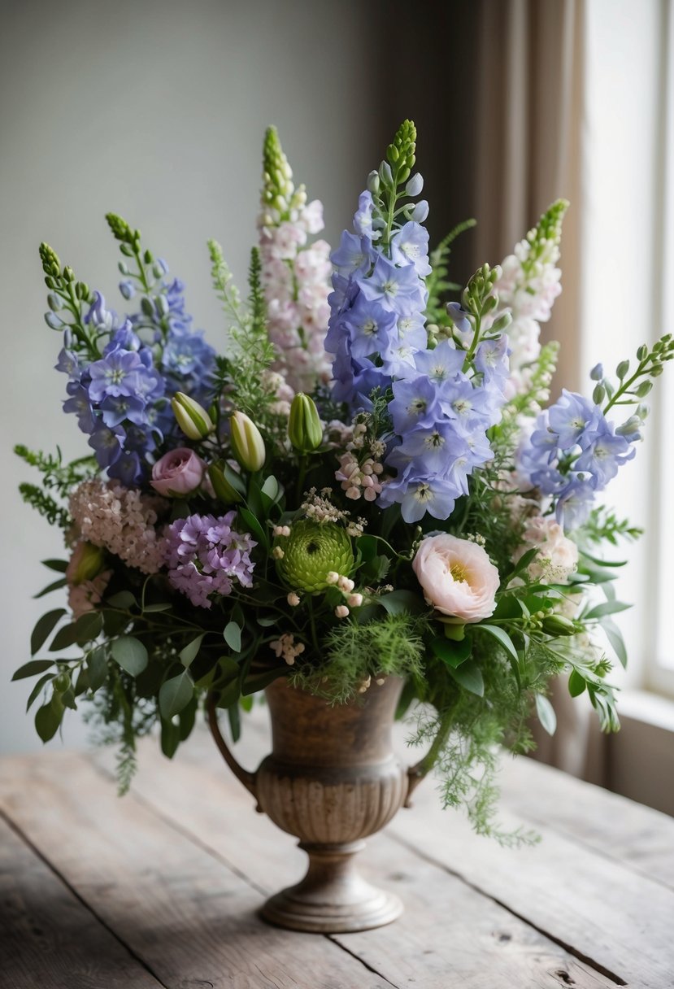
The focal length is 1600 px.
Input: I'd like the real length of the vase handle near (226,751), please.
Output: 0.4 ft
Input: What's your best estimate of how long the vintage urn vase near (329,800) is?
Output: 0.7 ft
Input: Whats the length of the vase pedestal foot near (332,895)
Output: 0.4 ft
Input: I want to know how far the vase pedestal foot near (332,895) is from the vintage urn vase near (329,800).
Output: 0.4 ft
